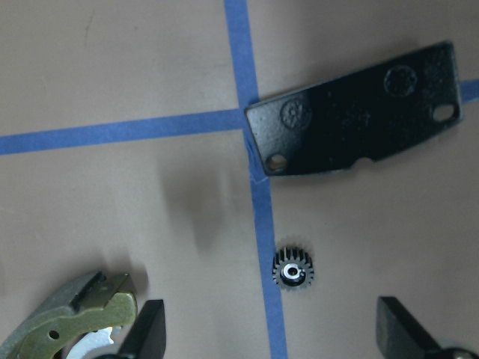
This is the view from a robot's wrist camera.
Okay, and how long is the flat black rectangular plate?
8.8cm
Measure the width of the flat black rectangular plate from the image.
4.0cm
